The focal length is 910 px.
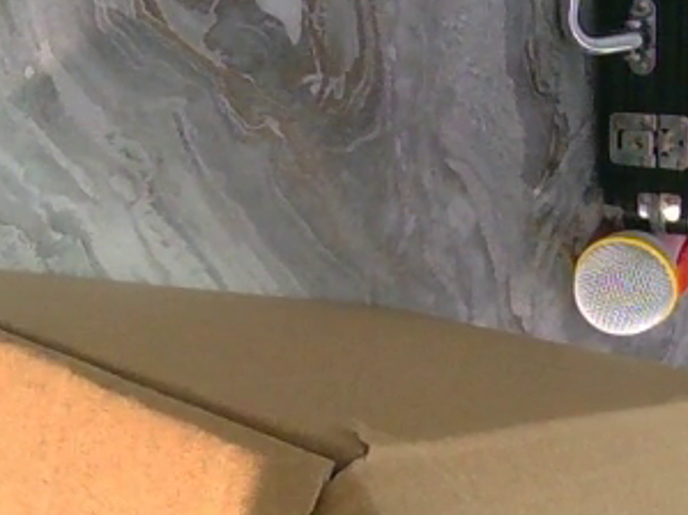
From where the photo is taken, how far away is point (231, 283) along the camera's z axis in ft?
0.907

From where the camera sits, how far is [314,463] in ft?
0.327

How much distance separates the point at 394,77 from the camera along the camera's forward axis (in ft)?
1.064

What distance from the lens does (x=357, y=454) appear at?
0.331ft

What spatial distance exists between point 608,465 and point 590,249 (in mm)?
323

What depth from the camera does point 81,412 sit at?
0.403 ft

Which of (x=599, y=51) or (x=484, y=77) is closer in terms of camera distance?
(x=484, y=77)

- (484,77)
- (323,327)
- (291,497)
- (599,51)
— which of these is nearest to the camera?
(291,497)

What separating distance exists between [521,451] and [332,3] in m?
0.201

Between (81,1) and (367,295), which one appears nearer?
(81,1)

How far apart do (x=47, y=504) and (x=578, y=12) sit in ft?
1.146

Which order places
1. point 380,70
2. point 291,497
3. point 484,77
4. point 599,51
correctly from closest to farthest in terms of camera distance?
point 291,497 → point 380,70 → point 484,77 → point 599,51

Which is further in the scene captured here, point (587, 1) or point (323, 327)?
point (587, 1)

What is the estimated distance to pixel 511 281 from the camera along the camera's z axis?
41.8 centimetres

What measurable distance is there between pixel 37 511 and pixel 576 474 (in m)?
0.080

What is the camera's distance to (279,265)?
0.955 ft

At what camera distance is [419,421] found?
121 millimetres

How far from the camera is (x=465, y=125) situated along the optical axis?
36.6 cm

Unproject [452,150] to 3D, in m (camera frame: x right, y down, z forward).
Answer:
(0.043, -0.043, 0.361)

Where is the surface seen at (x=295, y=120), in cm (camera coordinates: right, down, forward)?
(-1.5, -4.3, 28.7)

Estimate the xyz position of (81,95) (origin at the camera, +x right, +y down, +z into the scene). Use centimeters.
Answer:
(-6.4, -4.0, 22.6)

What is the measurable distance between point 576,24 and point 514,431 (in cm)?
31.8

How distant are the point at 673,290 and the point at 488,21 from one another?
0.562 ft
